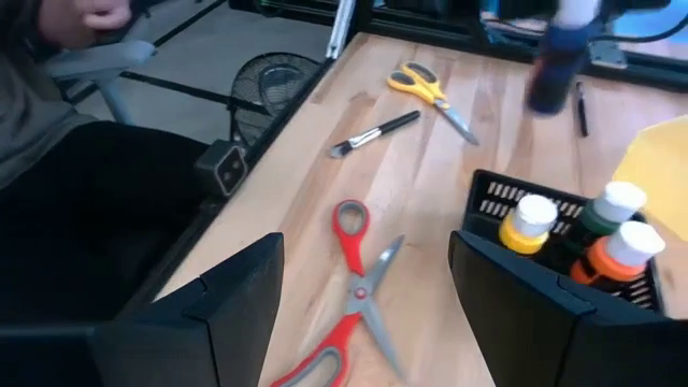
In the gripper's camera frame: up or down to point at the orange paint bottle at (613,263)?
Direction: down.

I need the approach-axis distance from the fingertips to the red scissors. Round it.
16 centimetres.

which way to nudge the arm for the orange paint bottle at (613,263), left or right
Hmm, right.

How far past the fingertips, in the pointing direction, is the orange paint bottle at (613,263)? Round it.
Something like 13 centimetres.

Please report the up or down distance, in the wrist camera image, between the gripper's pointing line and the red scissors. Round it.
Approximately 15 centimetres down.

